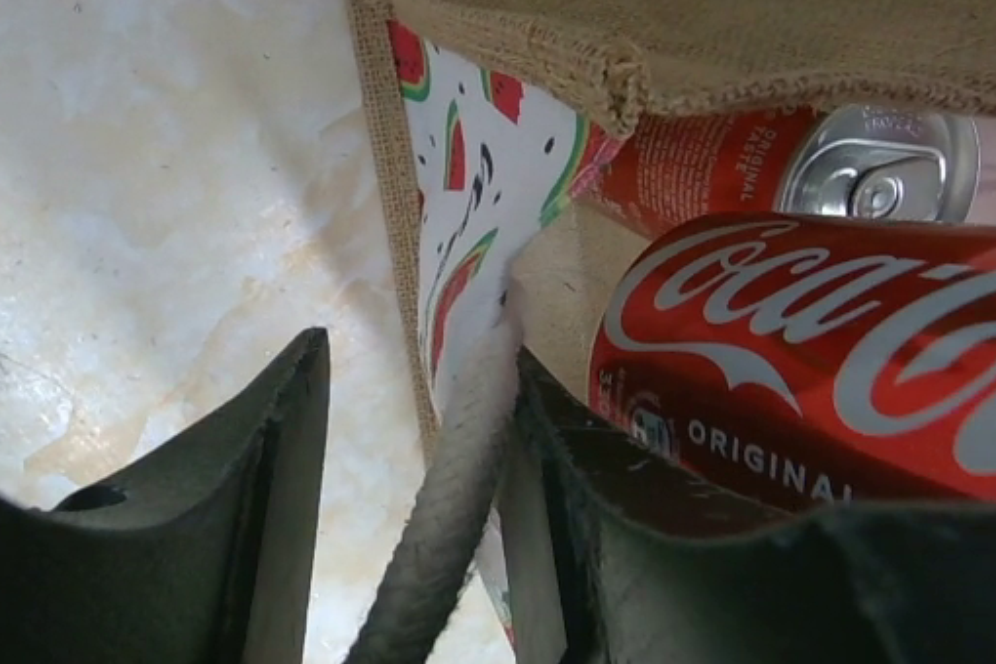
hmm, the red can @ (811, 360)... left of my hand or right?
The red can @ (811, 360)? right.
